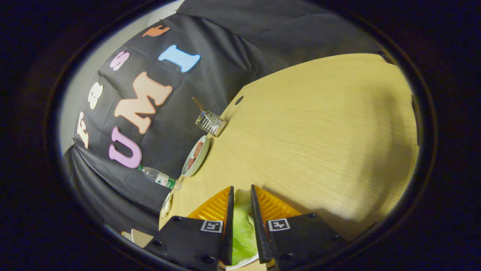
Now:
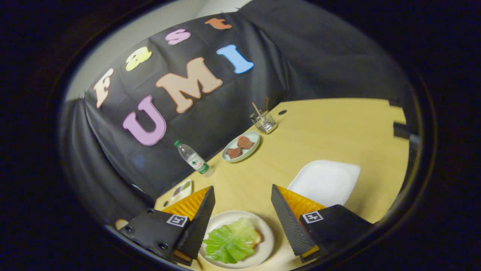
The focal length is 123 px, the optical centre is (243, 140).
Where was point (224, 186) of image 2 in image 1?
[183, 205]
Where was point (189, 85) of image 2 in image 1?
[141, 104]
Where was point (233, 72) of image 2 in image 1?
[180, 73]
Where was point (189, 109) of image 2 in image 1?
[151, 126]
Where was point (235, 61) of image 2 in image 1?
[179, 61]
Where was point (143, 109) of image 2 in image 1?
[116, 140]
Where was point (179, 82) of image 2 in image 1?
[132, 105]
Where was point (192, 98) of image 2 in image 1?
[149, 115]
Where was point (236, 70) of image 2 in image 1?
[183, 69]
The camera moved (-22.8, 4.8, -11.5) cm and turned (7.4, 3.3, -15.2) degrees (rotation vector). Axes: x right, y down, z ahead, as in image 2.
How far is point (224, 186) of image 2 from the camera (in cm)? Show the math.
Match in image 1: (183, 205)
Lens distortion: too large to triangulate
Depth by eye ~ 40.3 cm
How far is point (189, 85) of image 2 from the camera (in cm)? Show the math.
Match in image 1: (141, 104)
Lens distortion: too large to triangulate
Depth by eye ~ 67.1 cm
